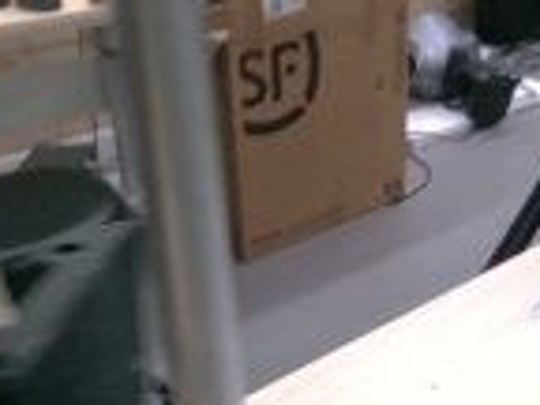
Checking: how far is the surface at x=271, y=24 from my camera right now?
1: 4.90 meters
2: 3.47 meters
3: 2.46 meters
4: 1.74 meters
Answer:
4
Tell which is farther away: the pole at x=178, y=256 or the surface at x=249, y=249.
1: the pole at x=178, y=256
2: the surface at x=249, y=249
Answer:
2
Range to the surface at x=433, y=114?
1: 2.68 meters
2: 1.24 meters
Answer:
1
